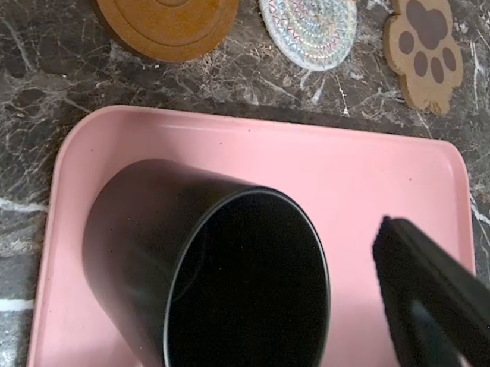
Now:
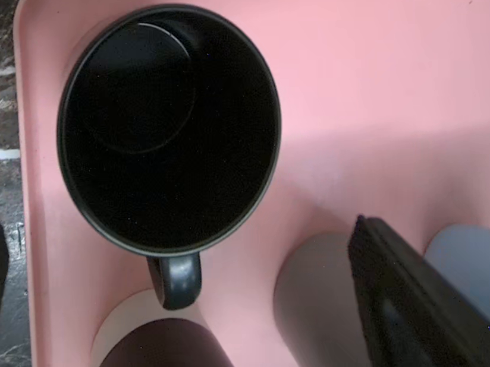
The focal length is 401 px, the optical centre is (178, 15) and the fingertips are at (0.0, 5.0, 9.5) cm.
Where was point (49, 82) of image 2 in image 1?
[72, 223]
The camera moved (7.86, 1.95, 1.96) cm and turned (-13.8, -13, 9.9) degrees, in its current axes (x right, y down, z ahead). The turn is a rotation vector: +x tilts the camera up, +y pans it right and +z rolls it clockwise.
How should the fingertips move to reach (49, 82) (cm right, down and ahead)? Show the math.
Same point in image 1: (72, 223)
Lens distortion: small
Corrected for the turn = (72, 223) rotated by (13.8, 13, -9.9) degrees = (195, 115)
Shift in x = 195 - 49 = 146 px
Pixels from centre = 195 - 178 = 17 px
Depth = (focal length · move right - pixels from centre · move ahead) / shift = (401 · 7.86 - 17 · 1.96) / 146 = (3151.86 - 33.32) / 146 = 3118.54 / 146 = 21.4 cm
Right of the camera ≈ -6.9 cm
Down from the camera ≈ 3.4 cm
From the fingertips = (right, down, depth) - fingertips = (-6.9, 3.4, 21.4) - (0.0, 5.0, 9.5) = (-6.9, -1.6, 11.9) cm
Would the fingertips close on that exact spot? no
